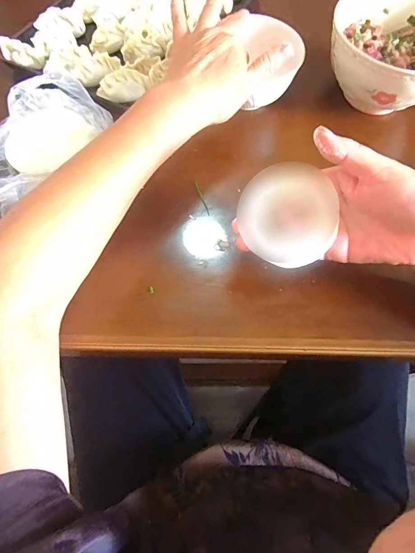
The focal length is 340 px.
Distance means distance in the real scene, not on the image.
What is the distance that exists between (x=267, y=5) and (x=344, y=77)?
0.40m

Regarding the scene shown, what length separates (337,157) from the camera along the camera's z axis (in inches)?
9.66

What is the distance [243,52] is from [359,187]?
0.588ft

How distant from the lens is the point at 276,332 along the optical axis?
0.30 m

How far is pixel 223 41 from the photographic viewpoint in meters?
0.32

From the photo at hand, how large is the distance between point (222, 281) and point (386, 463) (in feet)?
1.31

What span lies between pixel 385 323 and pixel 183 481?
0.30m

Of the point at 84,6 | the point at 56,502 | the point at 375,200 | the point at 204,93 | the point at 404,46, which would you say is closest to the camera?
the point at 56,502

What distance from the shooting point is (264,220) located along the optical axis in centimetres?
27.5

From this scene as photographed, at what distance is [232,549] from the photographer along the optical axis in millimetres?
248

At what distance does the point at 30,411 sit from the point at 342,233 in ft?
0.85

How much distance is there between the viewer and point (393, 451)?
491 millimetres

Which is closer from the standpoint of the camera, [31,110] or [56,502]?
[56,502]

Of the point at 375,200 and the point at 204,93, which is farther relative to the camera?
the point at 204,93

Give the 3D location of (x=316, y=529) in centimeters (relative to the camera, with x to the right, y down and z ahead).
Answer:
(8.8, 20.3, 27.4)

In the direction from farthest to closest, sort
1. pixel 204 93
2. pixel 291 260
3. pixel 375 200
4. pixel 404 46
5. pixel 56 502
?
pixel 404 46 > pixel 204 93 > pixel 291 260 > pixel 375 200 > pixel 56 502

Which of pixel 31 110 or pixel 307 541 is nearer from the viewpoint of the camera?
pixel 307 541

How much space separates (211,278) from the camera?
12.68 inches

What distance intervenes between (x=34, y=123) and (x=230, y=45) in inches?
8.10

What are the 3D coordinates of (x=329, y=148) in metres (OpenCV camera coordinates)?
(0.087, -0.092, 0.244)

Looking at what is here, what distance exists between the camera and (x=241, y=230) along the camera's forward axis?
28.1cm

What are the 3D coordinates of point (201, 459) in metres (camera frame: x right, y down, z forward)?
(-0.008, 0.238, 0.442)

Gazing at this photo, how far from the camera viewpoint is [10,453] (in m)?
0.19
